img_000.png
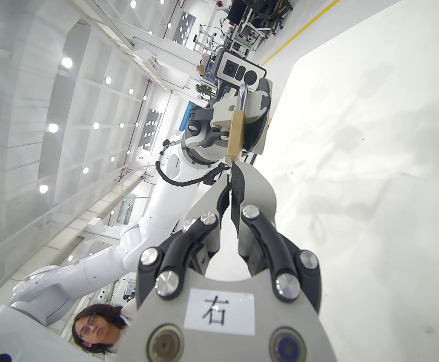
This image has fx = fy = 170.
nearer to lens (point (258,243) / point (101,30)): Point (258,243)
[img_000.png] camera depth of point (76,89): 10.6 ft
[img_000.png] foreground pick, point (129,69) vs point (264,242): Point (264,242)
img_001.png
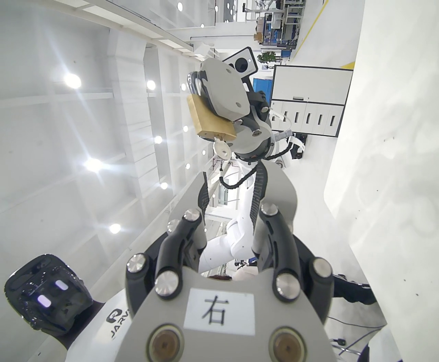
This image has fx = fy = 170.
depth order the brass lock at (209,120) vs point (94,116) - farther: Point (94,116)
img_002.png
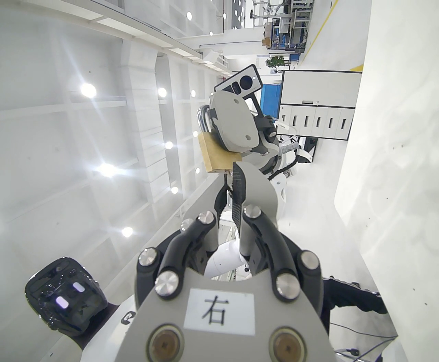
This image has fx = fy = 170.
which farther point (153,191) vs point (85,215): Point (153,191)
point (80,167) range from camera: 8.8 ft
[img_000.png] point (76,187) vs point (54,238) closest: Point (54,238)
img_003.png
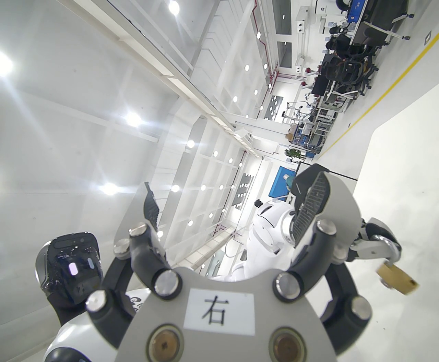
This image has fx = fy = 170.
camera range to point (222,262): 22.0 ft
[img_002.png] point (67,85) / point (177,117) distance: 8.2 ft
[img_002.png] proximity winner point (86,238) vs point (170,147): Point (86,238)
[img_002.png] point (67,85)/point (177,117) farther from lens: Point (177,117)
